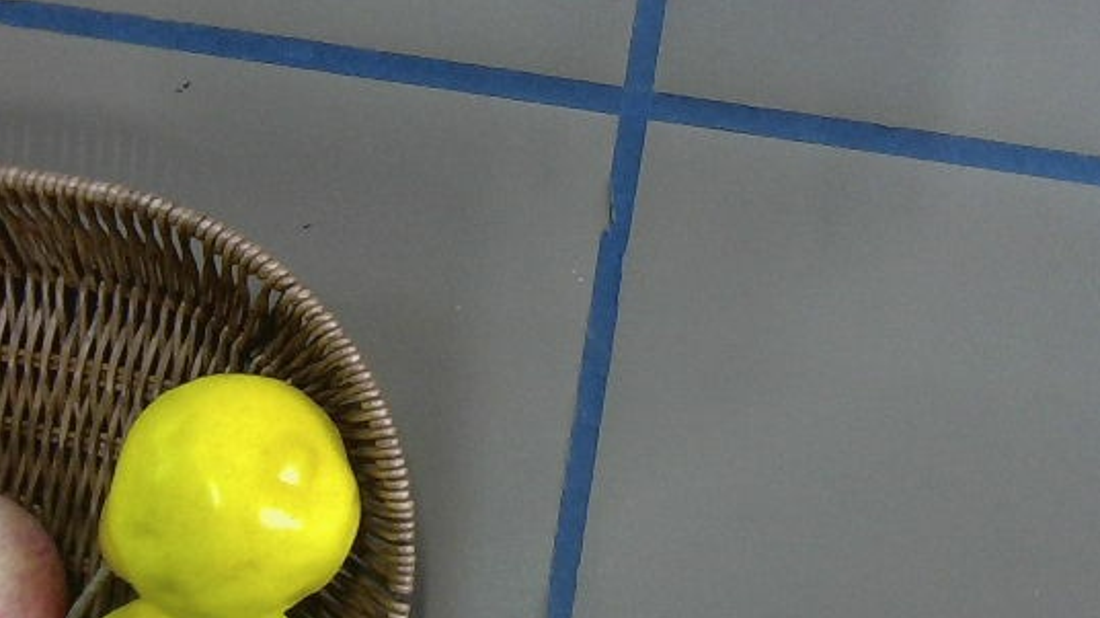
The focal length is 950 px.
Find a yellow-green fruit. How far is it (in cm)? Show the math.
Position in the image: (230, 516)
Endpoints: (164, 608), (300, 393)
Span in the image = √((300 − 164)² + (608 − 393)²) = 254 px
Real span ≈ 7.1 cm
Depth = focal length × real span / span in the image = 950 × 7.1 / 254 = 26.6 cm
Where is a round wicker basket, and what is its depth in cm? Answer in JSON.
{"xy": [85, 296], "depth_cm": 32.9}
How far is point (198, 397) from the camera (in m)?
0.28
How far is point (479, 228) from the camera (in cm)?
33.7
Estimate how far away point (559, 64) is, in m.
0.33
